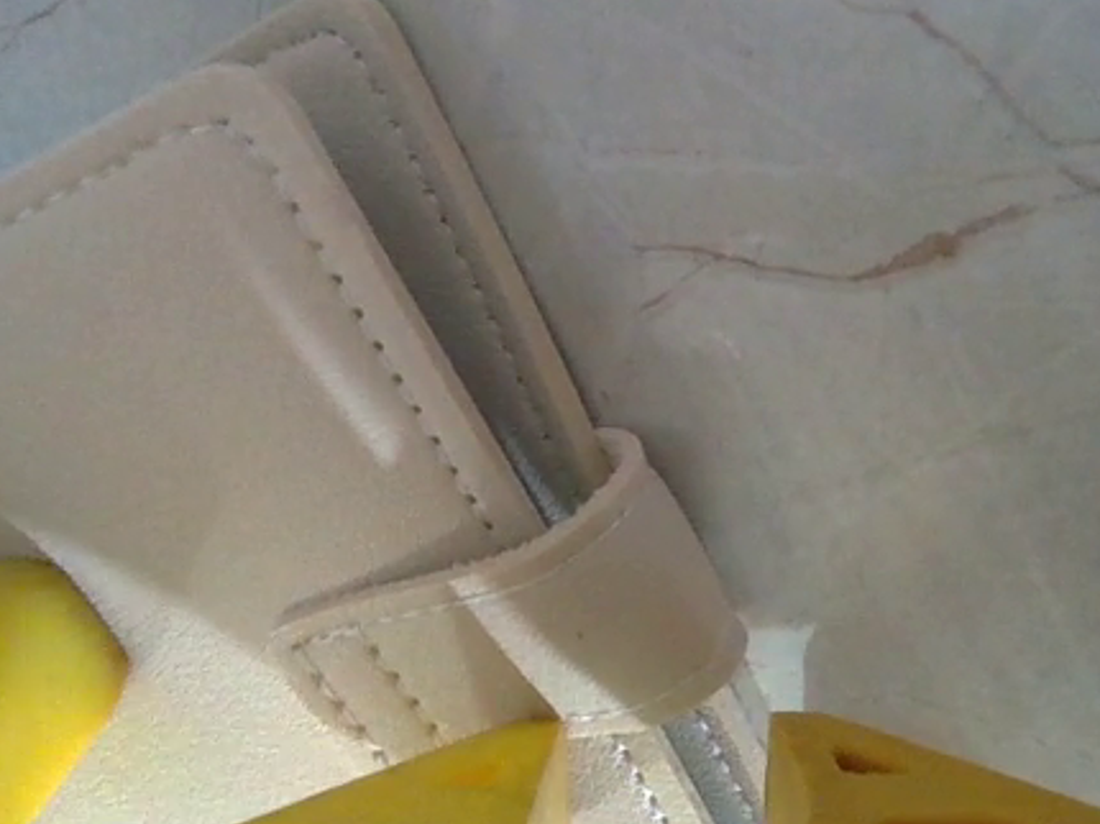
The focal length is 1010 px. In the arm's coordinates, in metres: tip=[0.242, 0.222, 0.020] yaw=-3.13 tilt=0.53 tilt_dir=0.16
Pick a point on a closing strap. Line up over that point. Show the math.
Closing strap: pixel (610, 630)
Spot straight below the gripper: (667, 763)
Error right in the image: about -0.004 m
Error up in the image: about 0.018 m
Image right, in the arm's axes = (cos(yaw), sin(yaw)) = (cos(-3.13), sin(-3.13)) = (-1.000, -0.012)
Image up, in the arm's axes = (-sin(yaw), cos(yaw)) = (0.012, -1.000)
Move = error right * image right + error up * image up = -0.004 * (-1.000, -0.012) + 0.018 * (0.012, -1.000) = (0.004, -0.018) m
Goal = tip + move = (0.242, 0.222) + (0.004, -0.018) = (0.246, 0.204) m
Distance to move = sqrt(0.004^2 + (-0.018)^2) = 0.018 m
Lined up before the move (within 0.02 m)? 0.018 < 0.02, so yes
